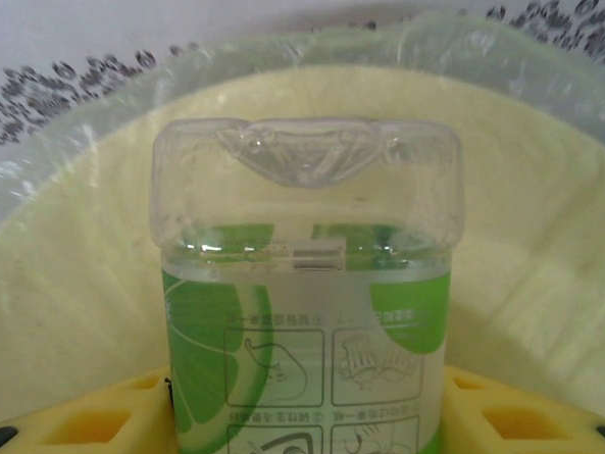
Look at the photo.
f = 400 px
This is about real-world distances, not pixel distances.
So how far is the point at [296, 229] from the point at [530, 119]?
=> Looks like 0.122 metres.
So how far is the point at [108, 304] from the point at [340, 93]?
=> Looks like 0.150 metres.
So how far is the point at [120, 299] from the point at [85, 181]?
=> Looks like 0.071 metres.
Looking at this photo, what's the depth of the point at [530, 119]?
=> That's 0.148 metres.
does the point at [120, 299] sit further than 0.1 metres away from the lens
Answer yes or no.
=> yes
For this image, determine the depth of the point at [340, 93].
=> Looks like 0.172 metres.
